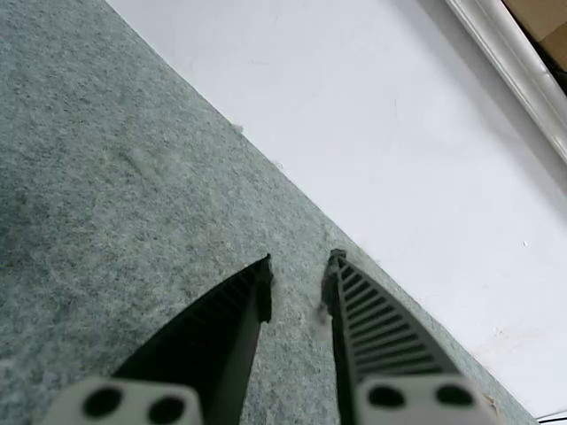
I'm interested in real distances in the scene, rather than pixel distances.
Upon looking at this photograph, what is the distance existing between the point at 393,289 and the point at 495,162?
0.191 meters

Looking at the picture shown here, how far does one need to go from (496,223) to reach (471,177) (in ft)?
0.232

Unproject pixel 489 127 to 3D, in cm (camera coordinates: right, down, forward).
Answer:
(21.2, -8.7, 41.3)

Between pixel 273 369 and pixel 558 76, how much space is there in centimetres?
35.6

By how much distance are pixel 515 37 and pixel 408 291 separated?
1.055 feet

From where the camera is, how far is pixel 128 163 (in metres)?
0.285

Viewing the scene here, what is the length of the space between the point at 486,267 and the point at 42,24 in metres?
0.526

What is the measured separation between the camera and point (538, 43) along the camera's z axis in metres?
0.341

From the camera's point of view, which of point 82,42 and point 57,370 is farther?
point 82,42

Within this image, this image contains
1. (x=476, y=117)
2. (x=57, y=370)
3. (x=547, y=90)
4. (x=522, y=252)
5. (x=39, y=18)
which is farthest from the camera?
(x=522, y=252)

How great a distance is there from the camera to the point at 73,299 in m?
0.199

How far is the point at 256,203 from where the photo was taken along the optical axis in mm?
383

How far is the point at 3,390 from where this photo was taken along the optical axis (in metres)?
0.157

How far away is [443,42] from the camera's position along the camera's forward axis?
378 mm

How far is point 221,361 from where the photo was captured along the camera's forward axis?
8.9 centimetres

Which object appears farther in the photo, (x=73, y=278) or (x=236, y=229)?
(x=236, y=229)

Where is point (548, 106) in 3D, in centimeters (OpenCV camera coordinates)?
(24.9, -9.9, 37.4)

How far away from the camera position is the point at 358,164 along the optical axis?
1.477 ft

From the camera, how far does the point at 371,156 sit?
0.443 meters

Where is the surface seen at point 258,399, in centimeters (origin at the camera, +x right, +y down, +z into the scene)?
(-1.6, 11.6, 24.7)

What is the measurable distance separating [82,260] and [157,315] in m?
0.051

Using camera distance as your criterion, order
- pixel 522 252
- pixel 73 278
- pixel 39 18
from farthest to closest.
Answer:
pixel 522 252
pixel 39 18
pixel 73 278
